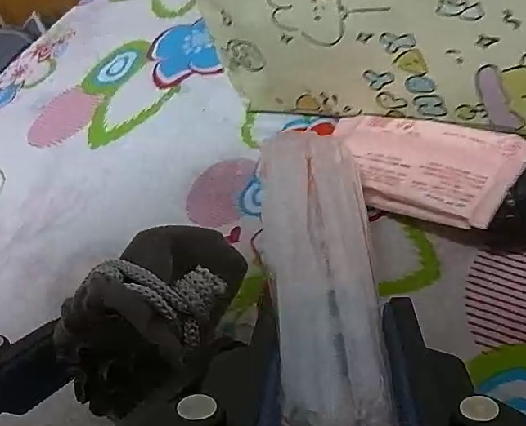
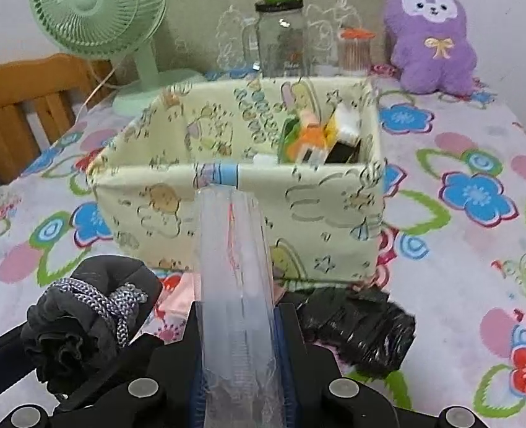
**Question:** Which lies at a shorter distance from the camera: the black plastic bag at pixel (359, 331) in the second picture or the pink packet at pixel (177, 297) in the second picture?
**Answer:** The closer one is the black plastic bag.

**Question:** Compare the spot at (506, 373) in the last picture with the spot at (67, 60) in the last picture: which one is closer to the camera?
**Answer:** The spot at (506, 373) in the last picture is nearer.

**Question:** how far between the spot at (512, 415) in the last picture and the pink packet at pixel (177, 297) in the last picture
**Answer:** Somewhere around 9.5 in.

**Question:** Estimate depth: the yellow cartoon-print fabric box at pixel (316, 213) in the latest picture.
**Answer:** It's roughly 8.9 in from the lens.

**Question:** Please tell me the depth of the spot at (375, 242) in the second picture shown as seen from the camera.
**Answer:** Its depth is about 9.2 in.

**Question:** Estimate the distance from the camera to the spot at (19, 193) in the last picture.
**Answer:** The camera is 17.5 in from the spot at (19, 193) in the last picture.

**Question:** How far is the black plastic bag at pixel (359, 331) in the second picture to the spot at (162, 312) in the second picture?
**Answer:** Roughly 5.6 in.

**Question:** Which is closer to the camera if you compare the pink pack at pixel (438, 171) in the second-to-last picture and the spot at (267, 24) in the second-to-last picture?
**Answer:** Closer: the pink pack at pixel (438, 171) in the second-to-last picture

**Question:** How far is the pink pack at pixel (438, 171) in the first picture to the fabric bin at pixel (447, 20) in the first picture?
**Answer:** 2.1 in

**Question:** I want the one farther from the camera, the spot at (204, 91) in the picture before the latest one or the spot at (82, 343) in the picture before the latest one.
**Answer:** The spot at (204, 91) in the picture before the latest one is further away.

